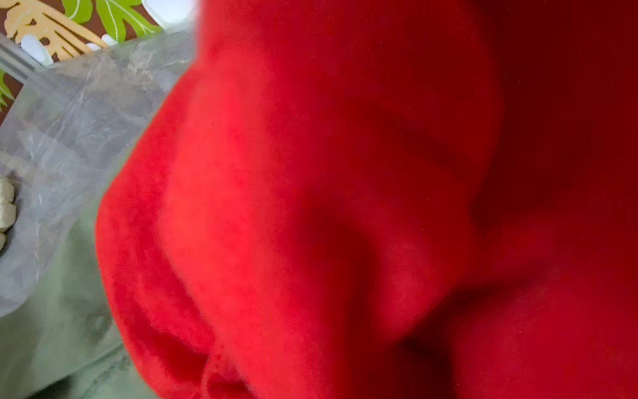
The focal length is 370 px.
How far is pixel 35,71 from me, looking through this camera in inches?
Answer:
around 25.7 in
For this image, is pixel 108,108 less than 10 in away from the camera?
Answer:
no
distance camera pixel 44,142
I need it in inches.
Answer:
around 20.3 in
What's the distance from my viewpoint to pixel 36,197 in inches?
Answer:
around 18.0 in
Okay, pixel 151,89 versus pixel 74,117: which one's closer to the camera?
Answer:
pixel 151,89
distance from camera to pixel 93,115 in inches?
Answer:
around 18.8 in
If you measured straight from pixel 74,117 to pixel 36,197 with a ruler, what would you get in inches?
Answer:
around 4.3 in
